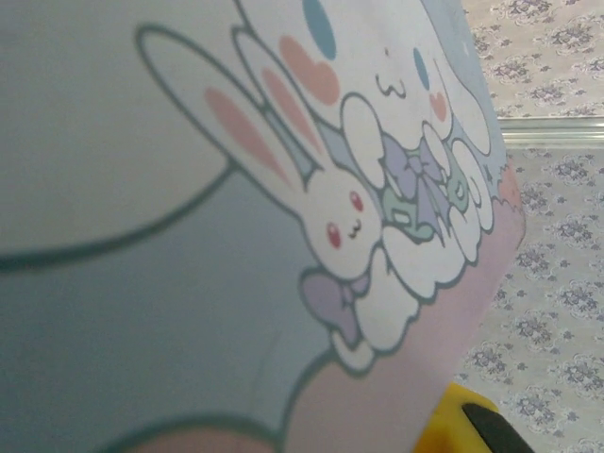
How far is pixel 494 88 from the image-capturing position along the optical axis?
62.8 cm

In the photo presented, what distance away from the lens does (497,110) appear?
2.226ft

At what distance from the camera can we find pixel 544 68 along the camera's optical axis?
0.570 m

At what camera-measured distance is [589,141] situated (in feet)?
2.159

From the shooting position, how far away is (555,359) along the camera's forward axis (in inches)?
22.28

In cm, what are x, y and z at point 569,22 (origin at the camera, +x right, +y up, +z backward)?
(35.5, 27.7, -49.4)

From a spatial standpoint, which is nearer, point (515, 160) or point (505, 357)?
point (505, 357)

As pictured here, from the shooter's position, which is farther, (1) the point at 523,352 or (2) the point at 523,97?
(2) the point at 523,97

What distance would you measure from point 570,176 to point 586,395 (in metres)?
0.363

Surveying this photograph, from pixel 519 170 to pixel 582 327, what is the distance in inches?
11.38

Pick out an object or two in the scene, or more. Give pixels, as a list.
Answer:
- rabbit-printed tin [142, 331]

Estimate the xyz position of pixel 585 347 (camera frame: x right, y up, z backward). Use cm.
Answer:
(42.7, -18.5, -56.0)

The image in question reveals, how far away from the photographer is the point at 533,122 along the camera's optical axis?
2.221 ft

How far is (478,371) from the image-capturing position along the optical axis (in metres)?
0.588

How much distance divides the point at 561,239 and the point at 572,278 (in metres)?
0.069

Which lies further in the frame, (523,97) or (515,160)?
(515,160)

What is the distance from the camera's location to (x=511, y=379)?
57.1cm

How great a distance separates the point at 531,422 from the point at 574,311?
0.184 m
